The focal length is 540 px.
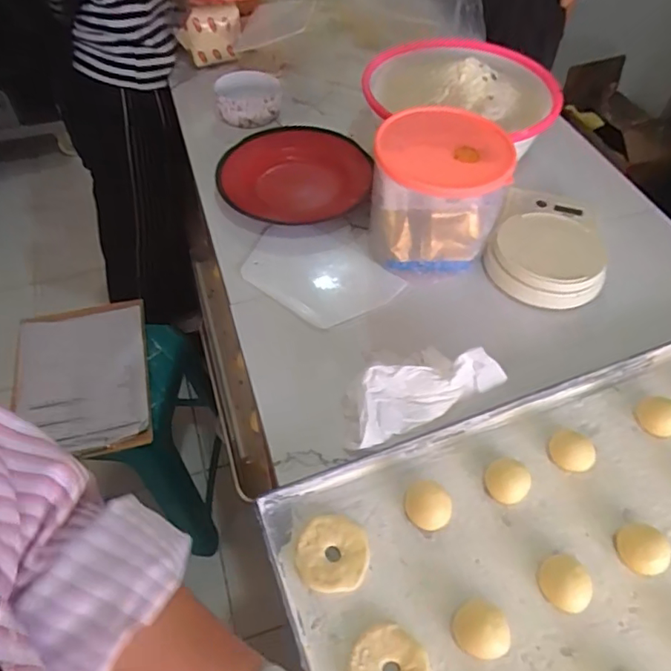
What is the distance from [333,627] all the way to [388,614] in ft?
0.147

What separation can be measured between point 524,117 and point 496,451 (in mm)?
465

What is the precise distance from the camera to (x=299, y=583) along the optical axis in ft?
1.448

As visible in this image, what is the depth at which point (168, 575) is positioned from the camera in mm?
319

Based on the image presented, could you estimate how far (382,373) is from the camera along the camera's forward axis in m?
0.518

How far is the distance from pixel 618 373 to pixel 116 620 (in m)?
0.511

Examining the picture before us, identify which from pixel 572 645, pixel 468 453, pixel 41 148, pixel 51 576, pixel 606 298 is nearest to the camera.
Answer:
pixel 51 576

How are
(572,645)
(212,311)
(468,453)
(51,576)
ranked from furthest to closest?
1. (212,311)
2. (468,453)
3. (572,645)
4. (51,576)

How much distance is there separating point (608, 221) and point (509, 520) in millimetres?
430

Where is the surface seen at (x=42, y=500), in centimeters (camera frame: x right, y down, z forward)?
(-16.7, 9.4, 31.0)

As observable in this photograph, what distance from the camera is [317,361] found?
609 millimetres

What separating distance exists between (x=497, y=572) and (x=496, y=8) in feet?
2.682

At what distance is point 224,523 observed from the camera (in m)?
1.216

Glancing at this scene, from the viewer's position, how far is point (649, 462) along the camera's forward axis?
0.513m

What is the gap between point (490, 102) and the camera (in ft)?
2.300

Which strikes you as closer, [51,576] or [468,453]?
[51,576]

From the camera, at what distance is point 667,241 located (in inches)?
27.18

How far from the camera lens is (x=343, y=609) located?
1.428 ft

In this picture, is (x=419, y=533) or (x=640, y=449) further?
(x=640, y=449)

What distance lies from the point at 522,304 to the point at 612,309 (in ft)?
0.327

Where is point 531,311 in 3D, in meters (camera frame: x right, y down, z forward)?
(0.226, -0.028, 0.625)

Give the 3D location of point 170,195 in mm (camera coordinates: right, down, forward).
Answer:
(-384, -325, 1264)

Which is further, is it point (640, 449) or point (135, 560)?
point (640, 449)
